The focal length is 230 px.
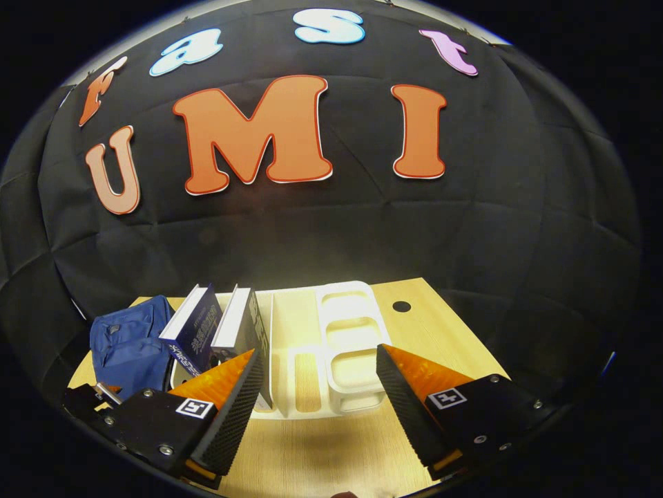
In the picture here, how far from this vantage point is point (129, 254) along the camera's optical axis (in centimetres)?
49.2

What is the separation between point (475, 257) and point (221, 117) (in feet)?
3.01

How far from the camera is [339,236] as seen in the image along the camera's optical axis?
0.59m

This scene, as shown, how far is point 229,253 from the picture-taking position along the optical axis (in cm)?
57.9

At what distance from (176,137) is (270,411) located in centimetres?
71.6

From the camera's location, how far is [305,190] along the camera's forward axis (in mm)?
511

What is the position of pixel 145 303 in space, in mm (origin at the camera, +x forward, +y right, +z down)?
(451, -532, 179)

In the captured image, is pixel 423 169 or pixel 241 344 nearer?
pixel 241 344

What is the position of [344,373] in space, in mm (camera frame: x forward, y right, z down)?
(265, 23, 197)

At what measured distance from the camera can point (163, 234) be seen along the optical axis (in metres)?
0.51

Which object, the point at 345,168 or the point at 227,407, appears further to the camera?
the point at 345,168

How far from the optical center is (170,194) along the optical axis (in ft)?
1.49

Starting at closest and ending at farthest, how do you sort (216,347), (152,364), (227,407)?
(227,407) < (216,347) < (152,364)

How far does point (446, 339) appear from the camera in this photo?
0.47 m

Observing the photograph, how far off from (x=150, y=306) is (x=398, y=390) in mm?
655

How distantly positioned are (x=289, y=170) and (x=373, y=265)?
1.304 feet

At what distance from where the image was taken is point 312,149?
45.3 cm

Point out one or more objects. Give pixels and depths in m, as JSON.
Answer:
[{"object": "schoolbag", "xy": [132, 346], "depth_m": 0.315}, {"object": "bookshelf", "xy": [343, 339], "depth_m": 0.321}]
